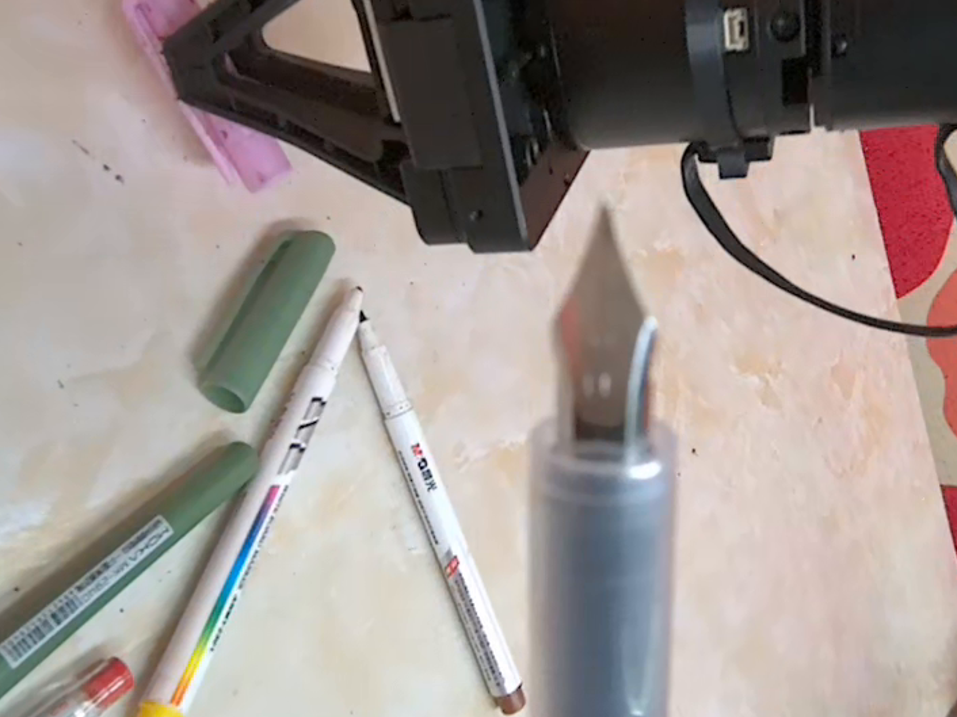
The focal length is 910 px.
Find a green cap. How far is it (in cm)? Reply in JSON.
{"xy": [285, 286], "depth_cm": 26.0}
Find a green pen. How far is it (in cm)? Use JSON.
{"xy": [4, 653], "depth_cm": 18.8}
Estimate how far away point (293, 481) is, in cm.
26.0
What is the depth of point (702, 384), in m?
0.450
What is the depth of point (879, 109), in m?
0.176
